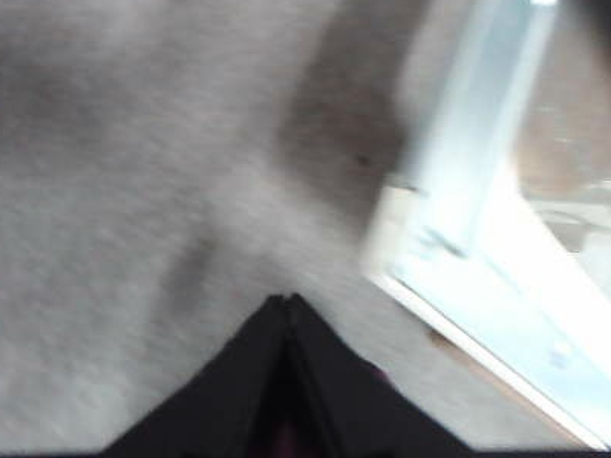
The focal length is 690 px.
what's the real distance the point at (366, 426) to the grey table at (13, 115)
[centimeters] A rough figure will do. Just the number.
=> 9
I'd like to know the distance between the point at (129, 137) and the open door at (548, 236). [centimeters] A rough figure will do. Just the number.
=> 11
Give me the difference in range between the open door at (548, 236) and the grey table at (13, 115), the first being farther. [centimeters] A rough figure will do. Just the number.
=> 6
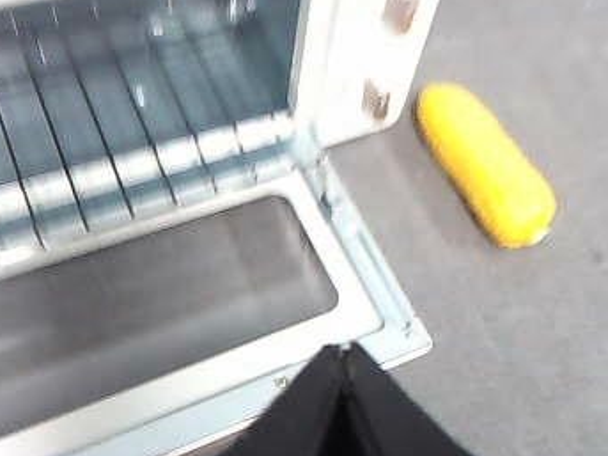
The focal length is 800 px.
what's the real distance the oven door at (114, 311) to the point at (22, 432)
[centimeters] A rough figure will do. Just the number.
=> 10
I'd like to know the distance between the point at (532, 38) and the point at (201, 109). [centimeters] A rough figure will do. Just the number.
=> 28
Give me the difference in range between the point at (536, 38) and the oven door at (114, 311), the first being farther. [centimeters] A rough figure will do. Just the number.
=> 14
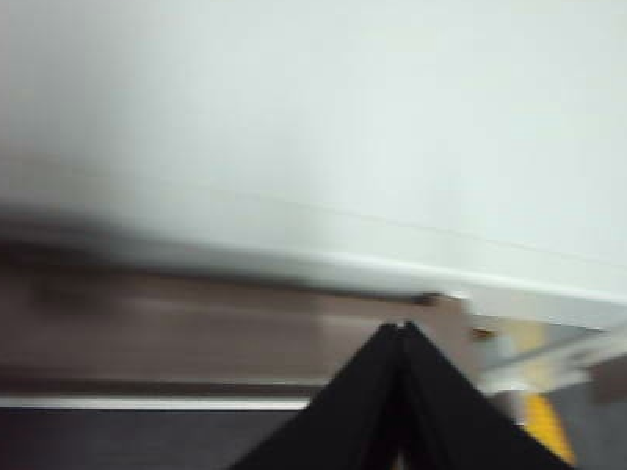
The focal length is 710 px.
what's the real distance the bar handle at (168, 328) to the point at (483, 19)
[centimeters] A rough figure will do. Just the number.
=> 16
I'd like to know the distance between the point at (218, 384) and the point at (41, 126). [centimeters] A rough figure will do. Just the number.
=> 7
Give me the difference in range between the point at (483, 19) and the point at (293, 304), the first being farther. [centimeters] A rough figure will do. Just the number.
=> 7
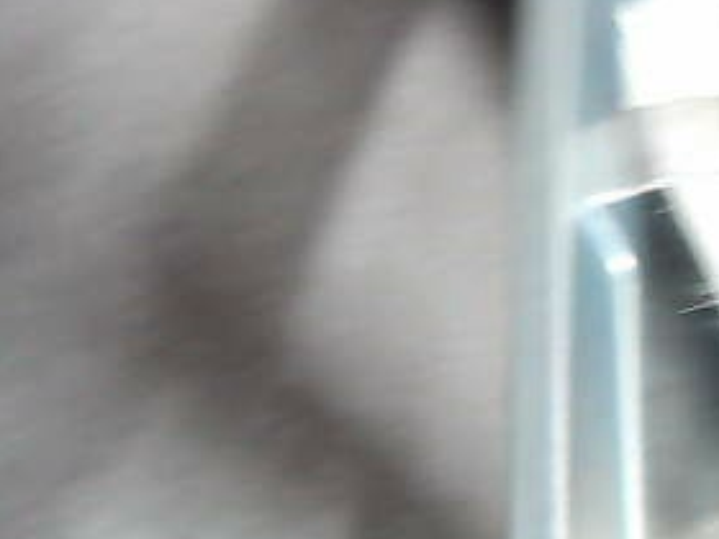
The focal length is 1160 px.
what's the real distance the point at (532, 168) to the point at (561, 139)
[centimeters] A rough figure will do. Just the number.
=> 1
I'd like to know the distance between the point at (24, 311) and the point at (106, 37). [centimeters] A rough figure will do. Just the number.
=> 4
